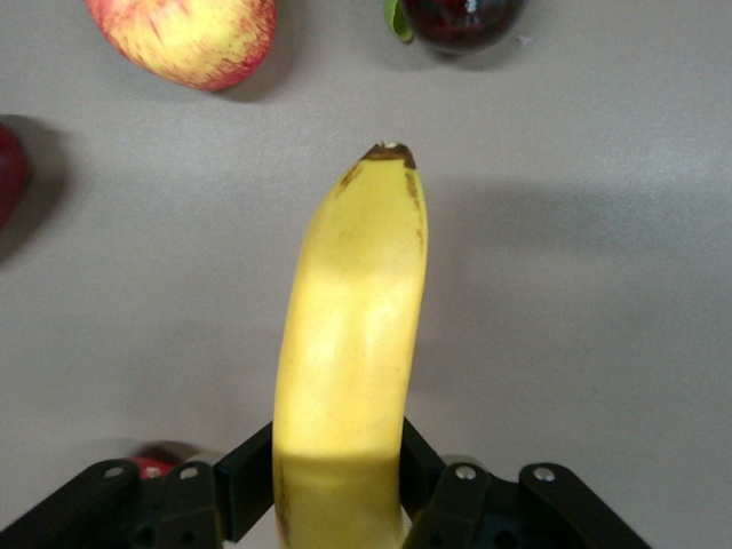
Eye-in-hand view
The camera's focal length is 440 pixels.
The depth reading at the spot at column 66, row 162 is 241 mm.
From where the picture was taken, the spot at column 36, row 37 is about 228 mm away.
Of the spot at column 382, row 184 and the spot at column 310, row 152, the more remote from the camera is the spot at column 310, row 152.
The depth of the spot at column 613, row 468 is 256 mm.
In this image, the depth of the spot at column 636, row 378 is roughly 244 mm.
